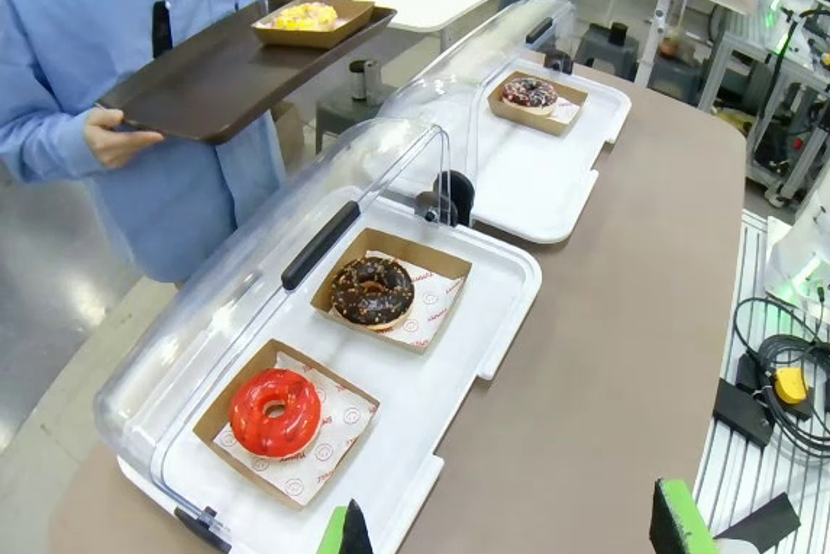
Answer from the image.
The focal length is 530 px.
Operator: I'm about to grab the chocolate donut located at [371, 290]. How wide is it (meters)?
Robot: about 0.090 meters
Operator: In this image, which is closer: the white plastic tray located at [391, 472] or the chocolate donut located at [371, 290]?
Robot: the white plastic tray
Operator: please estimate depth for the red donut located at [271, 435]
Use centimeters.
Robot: about 46.6 centimeters
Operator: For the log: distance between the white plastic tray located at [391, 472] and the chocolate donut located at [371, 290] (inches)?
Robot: about 8.0 inches
